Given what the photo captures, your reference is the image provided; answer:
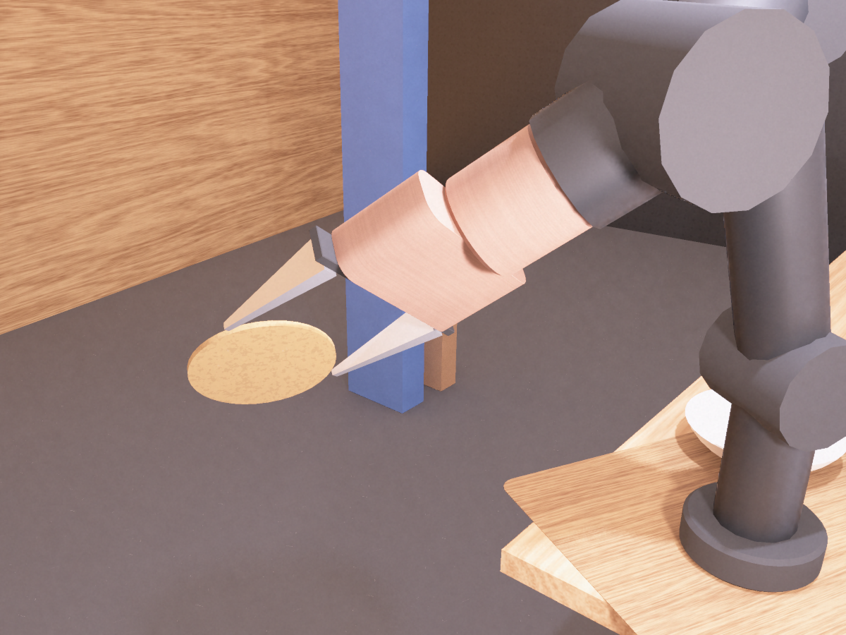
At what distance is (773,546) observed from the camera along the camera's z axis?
717mm

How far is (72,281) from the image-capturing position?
3.121 m

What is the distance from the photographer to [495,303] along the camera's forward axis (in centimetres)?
323.6

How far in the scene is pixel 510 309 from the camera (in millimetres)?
3184

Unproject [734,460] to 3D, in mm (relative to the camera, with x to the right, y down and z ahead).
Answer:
(268, 123, 714)

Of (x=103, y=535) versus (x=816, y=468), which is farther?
(x=103, y=535)

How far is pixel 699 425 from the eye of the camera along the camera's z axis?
936 millimetres

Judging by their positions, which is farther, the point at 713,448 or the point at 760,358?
the point at 713,448

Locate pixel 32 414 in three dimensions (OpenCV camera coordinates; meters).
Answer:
(-1.132, 0.281, 2.410)

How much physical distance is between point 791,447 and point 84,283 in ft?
9.710

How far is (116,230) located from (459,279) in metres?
3.023

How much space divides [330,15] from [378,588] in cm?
305.3

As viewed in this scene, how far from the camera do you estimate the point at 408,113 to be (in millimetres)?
2110

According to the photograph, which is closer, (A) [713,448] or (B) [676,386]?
(A) [713,448]

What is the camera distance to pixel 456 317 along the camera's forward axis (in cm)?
52.0

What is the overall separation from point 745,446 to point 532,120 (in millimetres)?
399

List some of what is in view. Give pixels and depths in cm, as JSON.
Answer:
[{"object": "coaster", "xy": [261, 362], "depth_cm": 54.2}]

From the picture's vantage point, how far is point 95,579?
5.813 feet
